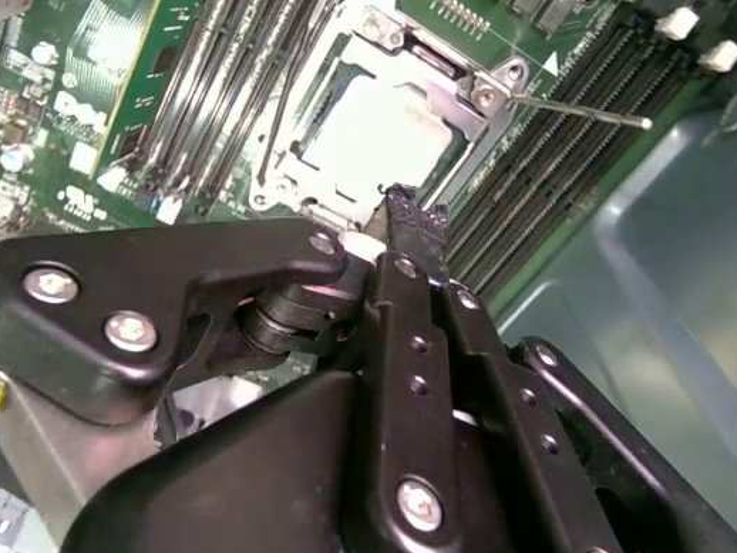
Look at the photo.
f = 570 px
[request] How far does the cpu at pixel 367,138 lie from the point of view of this shot in inches?
[reply] 8.2 inches
[request] How far does the spot at pixel 525,344 lie from the point of view of this shot in inches?
[reply] 4.8 inches
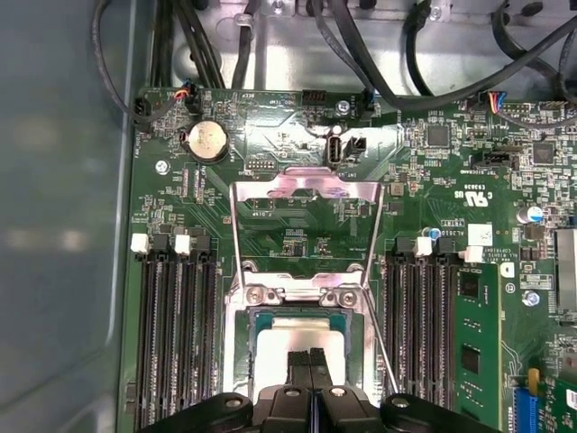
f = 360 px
[request] How far does the spot at pixel 283,213 lie from the point of view of this shot in inches?
[reply] 7.4 inches
[request] How far does the spot at pixel 144,103 lie from the point of view of this shot in inches?
[reply] 7.1 inches
